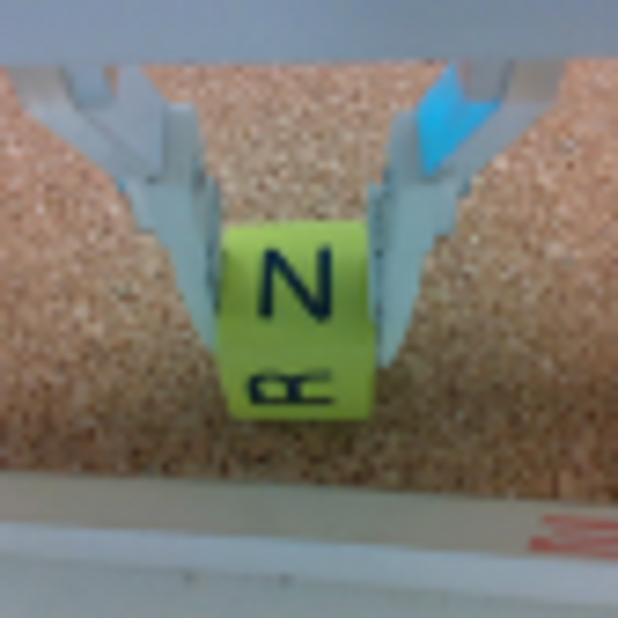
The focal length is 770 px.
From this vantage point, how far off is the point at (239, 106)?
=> 10.1 inches
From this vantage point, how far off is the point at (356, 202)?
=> 9.1 inches
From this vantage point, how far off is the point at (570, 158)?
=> 9.2 inches
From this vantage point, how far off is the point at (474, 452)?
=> 7.3 inches
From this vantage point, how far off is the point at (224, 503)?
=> 7.8 inches
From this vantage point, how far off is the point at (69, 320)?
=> 8.4 inches
